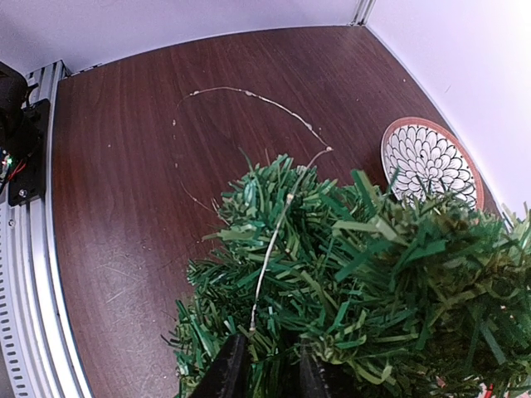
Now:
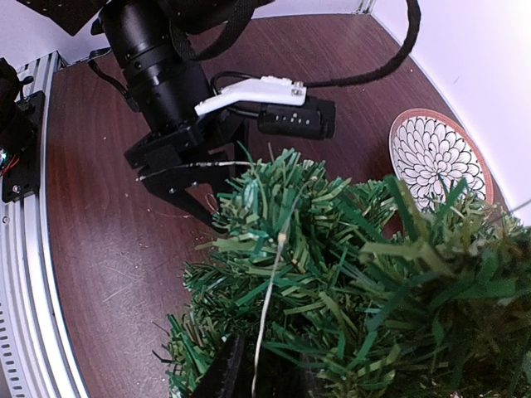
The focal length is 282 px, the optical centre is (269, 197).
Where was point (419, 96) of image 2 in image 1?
[411, 105]
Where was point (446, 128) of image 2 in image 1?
[438, 136]
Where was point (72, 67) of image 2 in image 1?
[76, 76]
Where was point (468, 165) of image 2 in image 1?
[459, 171]
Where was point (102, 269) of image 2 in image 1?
[106, 271]
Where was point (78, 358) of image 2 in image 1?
[82, 357]
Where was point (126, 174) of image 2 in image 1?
[130, 180]
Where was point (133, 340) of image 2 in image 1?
[136, 338]
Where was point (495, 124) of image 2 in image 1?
[486, 131]
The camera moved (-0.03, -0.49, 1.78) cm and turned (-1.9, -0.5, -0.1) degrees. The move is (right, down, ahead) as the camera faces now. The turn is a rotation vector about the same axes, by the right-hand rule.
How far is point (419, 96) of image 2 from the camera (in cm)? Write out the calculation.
Match in image 1: (411, 105)
Lens distortion: too large to triangulate
Depth ≈ 45.6 cm
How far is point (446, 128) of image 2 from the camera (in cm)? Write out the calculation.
Match in image 1: (438, 136)
Lens distortion: too large to triangulate
Depth ≈ 39.7 cm
